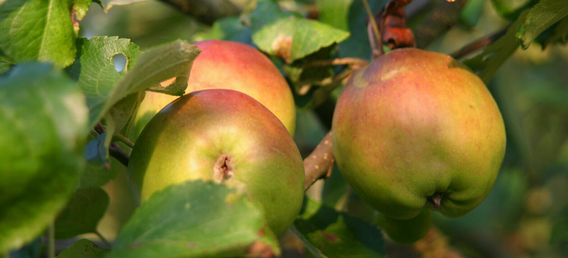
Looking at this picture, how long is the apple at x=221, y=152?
It's about 6.3 cm long.
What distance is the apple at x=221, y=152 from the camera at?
Roughly 25.6 cm from the viewpoint.
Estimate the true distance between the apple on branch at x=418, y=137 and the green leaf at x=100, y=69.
About 13.8 cm apart.
